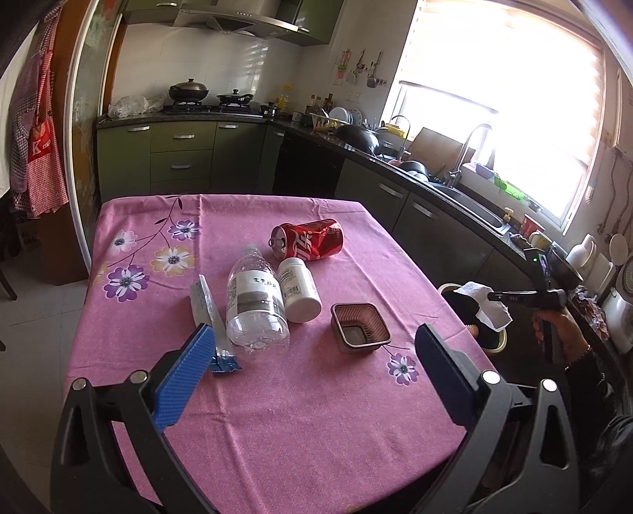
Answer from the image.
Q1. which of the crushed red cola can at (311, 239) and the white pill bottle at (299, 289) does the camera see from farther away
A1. crushed red cola can

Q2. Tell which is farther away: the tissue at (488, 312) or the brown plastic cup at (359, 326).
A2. tissue

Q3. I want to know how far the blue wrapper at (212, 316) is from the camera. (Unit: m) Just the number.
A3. 0.236

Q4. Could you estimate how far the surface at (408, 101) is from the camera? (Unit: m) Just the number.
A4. 1.349

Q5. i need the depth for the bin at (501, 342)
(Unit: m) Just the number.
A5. 0.420

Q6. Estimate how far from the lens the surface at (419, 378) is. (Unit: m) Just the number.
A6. 0.261

